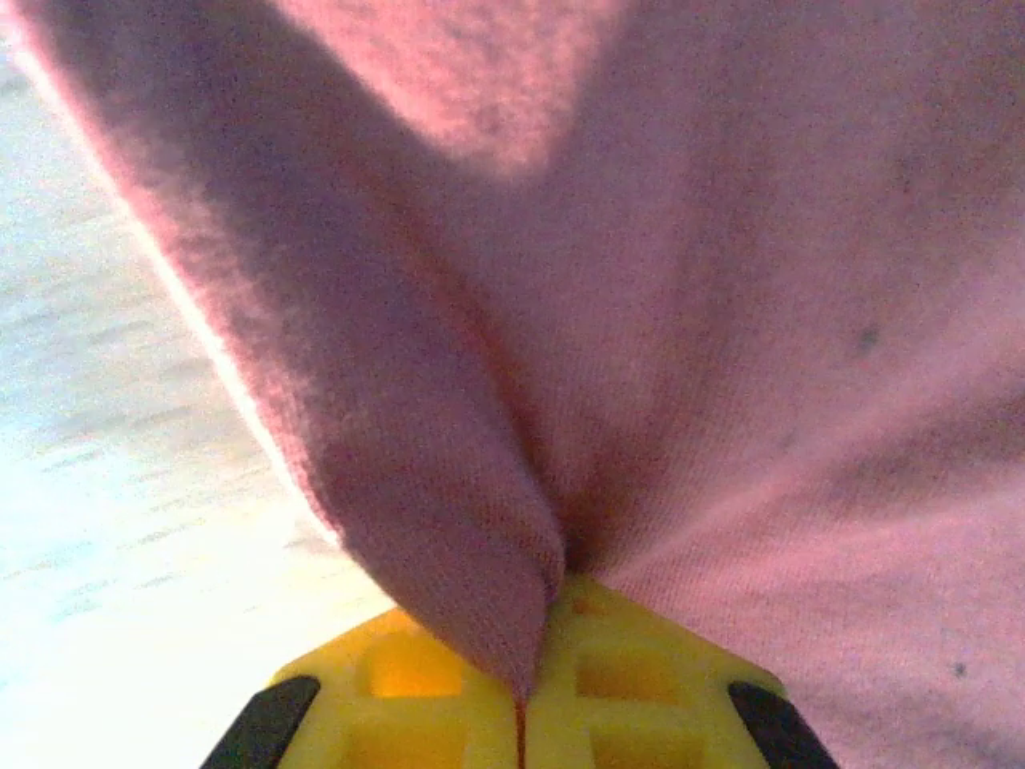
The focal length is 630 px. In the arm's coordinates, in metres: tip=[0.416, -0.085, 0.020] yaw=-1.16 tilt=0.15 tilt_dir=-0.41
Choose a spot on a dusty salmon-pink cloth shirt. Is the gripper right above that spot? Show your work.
Dusty salmon-pink cloth shirt: pixel (721, 321)
Spot straight below the gripper: (515, 576)
Error right in the image ≈ 0.030 m
Error up in the image ≈ 0.043 m
Image right, in the arm's axes = (cos(yaw), sin(yaw)) = (cos(-1.16), sin(-1.16)) = (0.399, -0.917)
Image up, in the arm's axes = (-sin(yaw), cos(yaw)) = (0.917, 0.399)
Move = error right × image right + error up × image up = 0.030 × (0.399, -0.917) + 0.043 × (0.917, 0.399) = (0.051, -0.010) m
Target = tip + move = (0.416, -0.085) + (0.051, -0.010) = (0.467, -0.095) m
Length of the move = √(0.051² + (-0.010)²) = 0.052 m
Lined up (within 0.02 m)? 0.052 ≥ 0.02, so no
